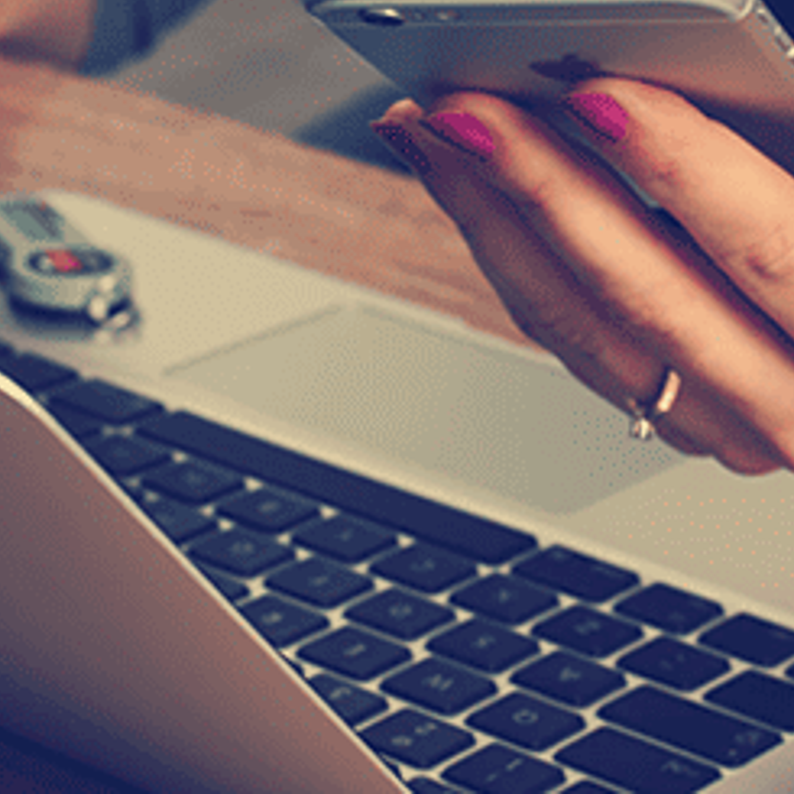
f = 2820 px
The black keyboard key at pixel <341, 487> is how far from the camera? Approximately 48.7 centimeters.
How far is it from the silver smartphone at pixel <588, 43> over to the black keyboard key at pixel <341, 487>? Approximately 11.3 centimeters.
